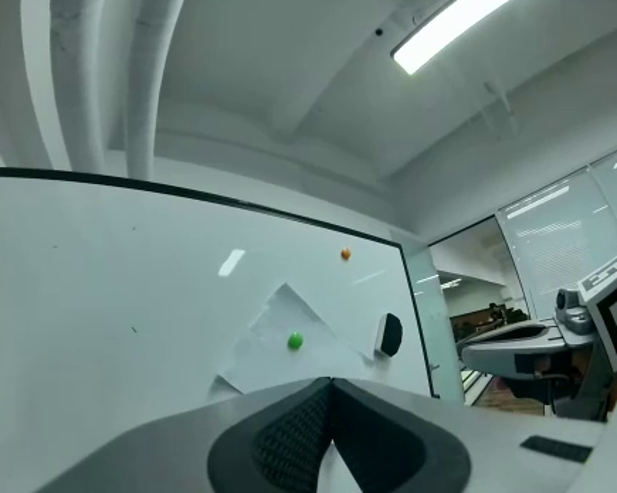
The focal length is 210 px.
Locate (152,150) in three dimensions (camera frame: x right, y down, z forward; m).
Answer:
(-0.528, -0.334, 0.632)

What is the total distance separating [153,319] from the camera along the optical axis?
285mm

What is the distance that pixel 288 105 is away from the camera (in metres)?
1.764

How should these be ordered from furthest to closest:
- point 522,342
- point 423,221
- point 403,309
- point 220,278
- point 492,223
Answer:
point 423,221, point 492,223, point 403,309, point 220,278, point 522,342

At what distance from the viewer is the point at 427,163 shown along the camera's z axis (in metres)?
2.661

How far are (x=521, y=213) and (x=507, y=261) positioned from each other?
0.594 m

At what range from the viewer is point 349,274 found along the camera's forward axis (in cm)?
56.5

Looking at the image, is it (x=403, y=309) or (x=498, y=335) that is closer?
(x=498, y=335)

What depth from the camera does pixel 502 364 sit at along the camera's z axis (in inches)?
5.00

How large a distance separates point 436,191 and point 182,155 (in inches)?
111.66

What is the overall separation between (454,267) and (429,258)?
1.254ft

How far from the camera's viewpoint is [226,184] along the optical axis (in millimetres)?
1402

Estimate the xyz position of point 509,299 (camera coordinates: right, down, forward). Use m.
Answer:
(2.407, 0.574, 1.866)

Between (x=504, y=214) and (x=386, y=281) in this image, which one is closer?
(x=386, y=281)

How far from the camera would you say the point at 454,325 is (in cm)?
225.5

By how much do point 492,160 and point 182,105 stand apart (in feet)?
10.612

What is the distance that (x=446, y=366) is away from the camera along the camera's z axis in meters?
1.854

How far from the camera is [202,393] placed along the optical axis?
0.272 meters

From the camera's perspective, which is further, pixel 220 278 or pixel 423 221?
pixel 423 221

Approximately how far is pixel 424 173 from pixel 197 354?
10.596ft

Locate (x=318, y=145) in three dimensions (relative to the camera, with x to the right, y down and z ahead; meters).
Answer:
(0.099, -1.182, 2.407)

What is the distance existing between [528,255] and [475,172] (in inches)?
46.07

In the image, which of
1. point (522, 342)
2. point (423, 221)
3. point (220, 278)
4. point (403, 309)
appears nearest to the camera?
point (522, 342)
